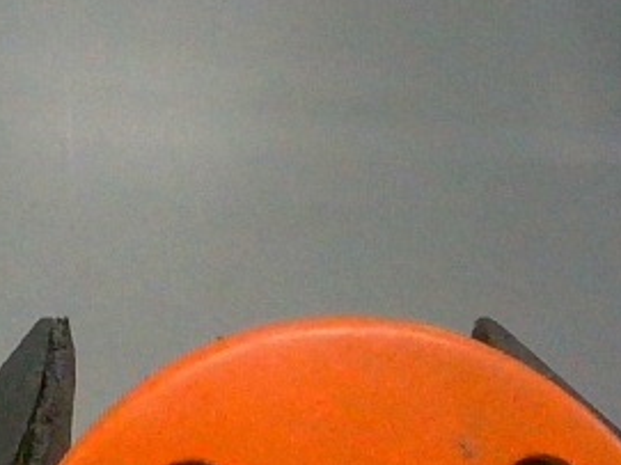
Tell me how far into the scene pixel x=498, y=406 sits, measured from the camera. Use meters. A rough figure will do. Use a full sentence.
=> Pixel x=498, y=406 is at a depth of 0.07 m.
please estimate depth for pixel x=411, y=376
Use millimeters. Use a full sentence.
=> Relative to the camera, pixel x=411, y=376 sits at a depth of 68 mm.
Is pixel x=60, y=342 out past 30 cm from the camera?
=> No.
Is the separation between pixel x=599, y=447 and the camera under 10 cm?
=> Yes.
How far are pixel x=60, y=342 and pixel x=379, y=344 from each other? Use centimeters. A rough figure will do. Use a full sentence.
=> Pixel x=379, y=344 lies at a distance from pixel x=60, y=342 of about 6 cm.
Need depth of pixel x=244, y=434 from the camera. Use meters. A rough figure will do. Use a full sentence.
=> The z-distance from the camera to pixel x=244, y=434 is 0.06 m.
